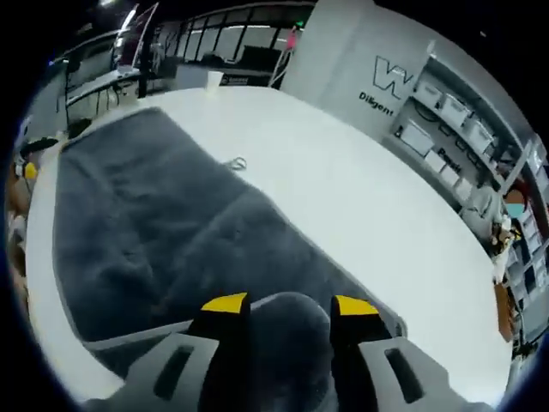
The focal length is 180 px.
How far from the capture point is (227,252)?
0.659 ft

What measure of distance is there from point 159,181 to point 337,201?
35.9 cm

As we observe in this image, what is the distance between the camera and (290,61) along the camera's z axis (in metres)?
1.934

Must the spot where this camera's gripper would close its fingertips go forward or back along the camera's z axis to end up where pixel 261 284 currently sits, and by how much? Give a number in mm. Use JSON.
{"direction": "forward", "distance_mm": 62}

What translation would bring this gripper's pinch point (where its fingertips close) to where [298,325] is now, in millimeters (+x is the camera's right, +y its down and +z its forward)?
(4, 65, 41)

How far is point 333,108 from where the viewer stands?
7.121ft

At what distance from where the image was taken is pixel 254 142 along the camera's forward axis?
460 millimetres

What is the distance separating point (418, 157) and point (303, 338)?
221.5 centimetres

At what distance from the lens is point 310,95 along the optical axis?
2.173 m

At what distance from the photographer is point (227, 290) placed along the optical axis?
0.171 meters

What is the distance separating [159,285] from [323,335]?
0.185 m

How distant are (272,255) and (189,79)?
2.544 meters

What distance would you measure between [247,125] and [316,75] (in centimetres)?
223.5

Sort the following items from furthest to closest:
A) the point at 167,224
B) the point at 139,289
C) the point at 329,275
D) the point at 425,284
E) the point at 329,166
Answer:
the point at 329,166
the point at 425,284
the point at 329,275
the point at 167,224
the point at 139,289

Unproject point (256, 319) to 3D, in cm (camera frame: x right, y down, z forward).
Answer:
(-2.7, 10.7, 15.9)

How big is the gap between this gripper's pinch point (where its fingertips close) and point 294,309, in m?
0.073

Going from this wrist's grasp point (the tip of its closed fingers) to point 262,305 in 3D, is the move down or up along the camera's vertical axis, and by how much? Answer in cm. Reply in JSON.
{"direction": "down", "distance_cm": 4.0}

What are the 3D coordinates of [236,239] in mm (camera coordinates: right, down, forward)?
(-59, 33, 217)

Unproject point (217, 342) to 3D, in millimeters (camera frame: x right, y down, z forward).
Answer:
(-29, 56, 60)

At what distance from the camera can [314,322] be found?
0.579 feet

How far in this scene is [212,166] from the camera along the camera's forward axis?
309 mm

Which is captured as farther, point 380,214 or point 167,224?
point 380,214

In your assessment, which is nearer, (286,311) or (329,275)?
(286,311)

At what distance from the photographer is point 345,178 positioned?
0.515m

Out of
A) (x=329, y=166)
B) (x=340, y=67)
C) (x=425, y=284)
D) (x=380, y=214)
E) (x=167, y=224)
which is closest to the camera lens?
(x=167, y=224)

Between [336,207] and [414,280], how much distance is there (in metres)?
0.250

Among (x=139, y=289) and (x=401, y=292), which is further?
(x=401, y=292)
